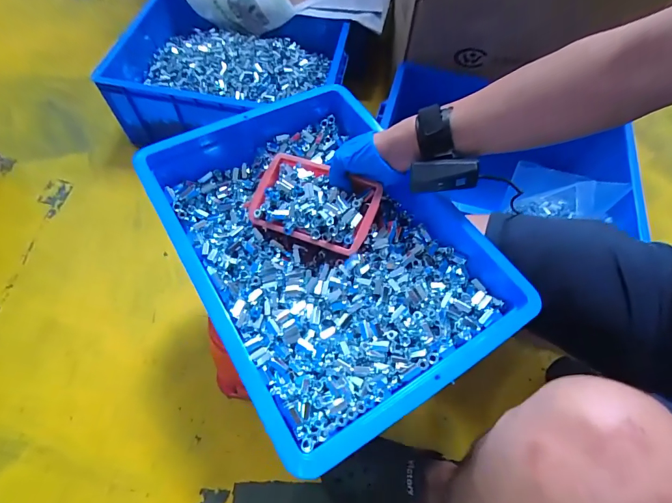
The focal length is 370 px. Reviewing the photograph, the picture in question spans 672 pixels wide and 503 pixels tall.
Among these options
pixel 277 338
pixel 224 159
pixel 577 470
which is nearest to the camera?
pixel 577 470

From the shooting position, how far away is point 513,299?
1.343ft

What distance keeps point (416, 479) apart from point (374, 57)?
3.001 feet

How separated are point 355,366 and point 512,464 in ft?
0.624

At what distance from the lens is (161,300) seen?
0.686 meters

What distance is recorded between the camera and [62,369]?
61.0cm

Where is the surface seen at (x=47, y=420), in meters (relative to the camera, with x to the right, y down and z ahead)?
(-0.453, 0.266, 0.575)

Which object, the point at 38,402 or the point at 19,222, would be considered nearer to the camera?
the point at 38,402

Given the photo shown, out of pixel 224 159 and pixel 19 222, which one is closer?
pixel 224 159

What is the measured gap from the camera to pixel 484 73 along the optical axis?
74.9 cm

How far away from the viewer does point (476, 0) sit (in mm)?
674

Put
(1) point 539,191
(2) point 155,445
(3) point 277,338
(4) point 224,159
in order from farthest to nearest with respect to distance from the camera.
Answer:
(1) point 539,191, (2) point 155,445, (4) point 224,159, (3) point 277,338

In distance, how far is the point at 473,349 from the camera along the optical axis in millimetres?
365

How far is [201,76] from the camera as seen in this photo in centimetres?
80.8

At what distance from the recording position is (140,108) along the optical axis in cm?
76.2

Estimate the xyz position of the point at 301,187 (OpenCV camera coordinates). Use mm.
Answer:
(-43, -79, 455)

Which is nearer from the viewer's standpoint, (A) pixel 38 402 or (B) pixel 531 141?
(B) pixel 531 141

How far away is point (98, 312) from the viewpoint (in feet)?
2.178

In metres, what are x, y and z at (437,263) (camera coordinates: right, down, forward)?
(0.123, 0.014, 0.452)

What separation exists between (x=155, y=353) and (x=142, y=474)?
181mm

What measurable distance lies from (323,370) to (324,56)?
796mm

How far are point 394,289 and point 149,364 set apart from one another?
1.513 ft

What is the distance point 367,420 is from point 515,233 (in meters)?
0.318
